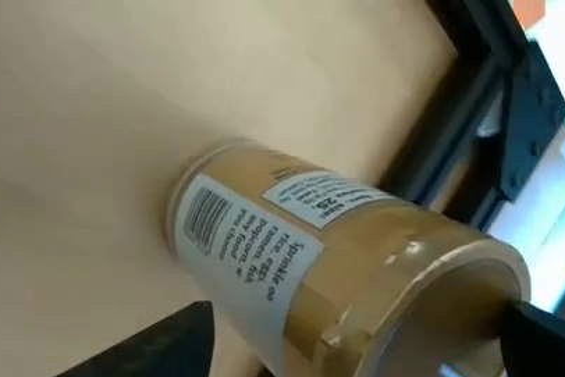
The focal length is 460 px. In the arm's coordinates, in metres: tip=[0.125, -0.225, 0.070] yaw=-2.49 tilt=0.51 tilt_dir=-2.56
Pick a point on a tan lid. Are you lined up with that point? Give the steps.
Tan lid: at (327, 299)
Where the gripper would land: (356, 330)
Offset right in the image ≈ -0.011 m
Offset up in the image ≈ 0.013 m
Image right, in the arm's axes = (cos(yaw), sin(yaw)) = (cos(-2.49), sin(-2.49)) = (-0.795, -0.606)
Image up, in the arm's axes = (-sin(yaw), cos(yaw)) = (0.606, -0.795)
Move = offset right · image right + offset up · image up = -0.011 · (-0.795, -0.606) + 0.013 · (0.606, -0.795) = (0.017, -0.004) m
New position = tip + move = (0.125, -0.225) + (0.017, -0.004) = (0.142, -0.229) m
Distance to move = √(0.017² + (-0.004)²) = 0.017 m
Lined up (within 0.02 m)? 0.017 < 0.02, so yes
